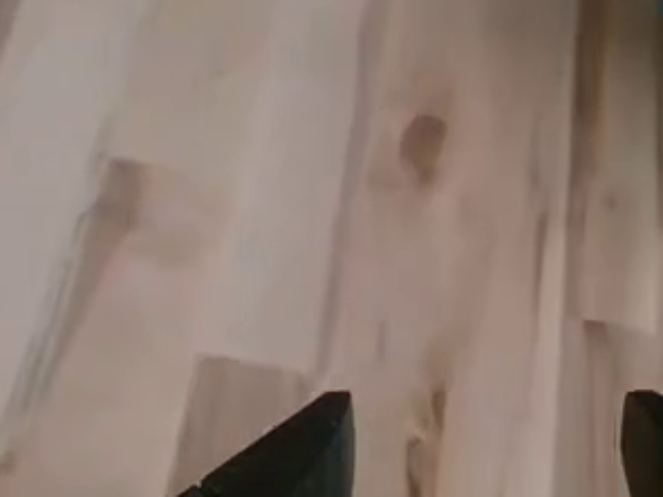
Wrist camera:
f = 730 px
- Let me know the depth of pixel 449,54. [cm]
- 31.6cm
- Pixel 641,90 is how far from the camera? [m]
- 0.332m
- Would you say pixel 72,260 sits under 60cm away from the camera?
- Yes
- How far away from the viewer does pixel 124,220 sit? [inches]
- 10.3in
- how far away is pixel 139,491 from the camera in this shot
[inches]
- 9.1in
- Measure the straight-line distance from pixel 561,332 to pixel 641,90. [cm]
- 13.4cm
